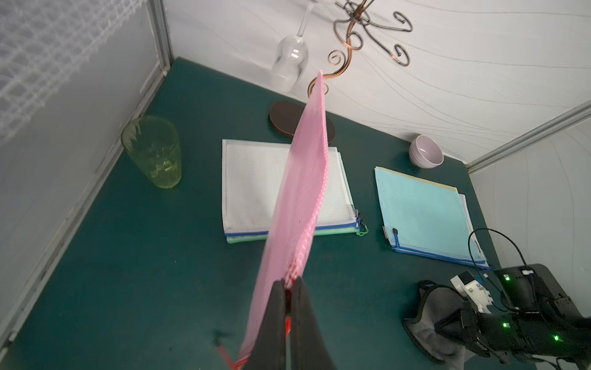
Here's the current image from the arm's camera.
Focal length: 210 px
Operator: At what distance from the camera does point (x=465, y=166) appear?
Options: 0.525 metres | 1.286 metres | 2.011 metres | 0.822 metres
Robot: 0.822 metres
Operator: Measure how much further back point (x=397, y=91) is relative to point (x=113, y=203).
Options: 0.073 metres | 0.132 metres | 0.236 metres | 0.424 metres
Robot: 0.236 metres
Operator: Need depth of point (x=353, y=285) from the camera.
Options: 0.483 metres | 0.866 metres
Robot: 0.483 metres
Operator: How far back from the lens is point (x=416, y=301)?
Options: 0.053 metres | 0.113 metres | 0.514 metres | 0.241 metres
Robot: 0.514 metres
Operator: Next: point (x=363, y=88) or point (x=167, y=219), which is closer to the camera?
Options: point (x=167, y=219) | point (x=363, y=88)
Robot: point (x=167, y=219)
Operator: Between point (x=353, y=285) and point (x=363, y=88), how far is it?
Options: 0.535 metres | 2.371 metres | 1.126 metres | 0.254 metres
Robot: 0.535 metres
